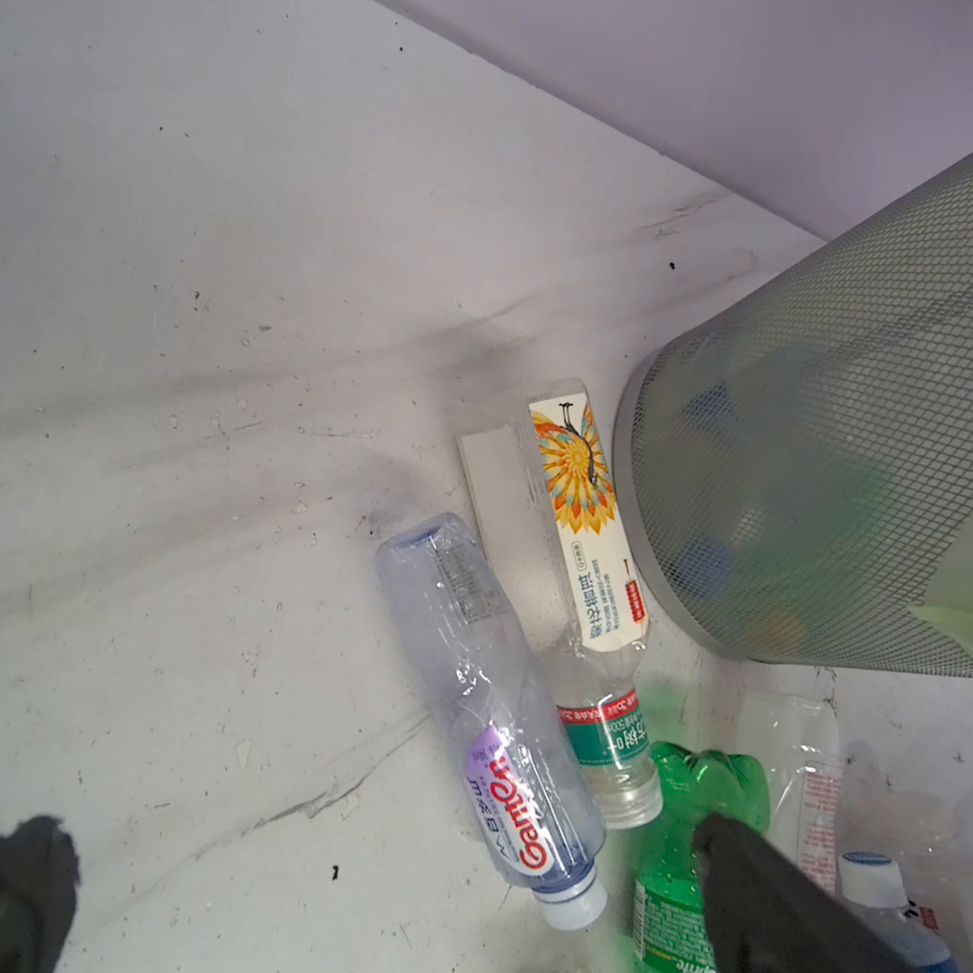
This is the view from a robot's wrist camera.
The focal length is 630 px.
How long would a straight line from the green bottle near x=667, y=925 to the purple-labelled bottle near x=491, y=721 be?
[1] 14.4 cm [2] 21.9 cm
1
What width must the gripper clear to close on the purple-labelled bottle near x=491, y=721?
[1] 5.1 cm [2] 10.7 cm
1
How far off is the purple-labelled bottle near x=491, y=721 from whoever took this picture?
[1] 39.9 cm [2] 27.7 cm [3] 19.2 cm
2
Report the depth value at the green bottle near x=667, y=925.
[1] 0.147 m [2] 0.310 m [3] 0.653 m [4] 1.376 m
2
